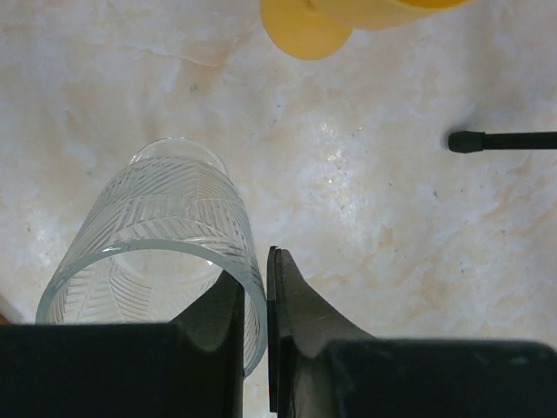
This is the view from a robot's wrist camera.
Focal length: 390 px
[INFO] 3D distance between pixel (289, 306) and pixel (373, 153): 259 mm
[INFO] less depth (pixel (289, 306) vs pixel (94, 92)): pixel (289, 306)
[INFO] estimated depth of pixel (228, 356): 72 mm
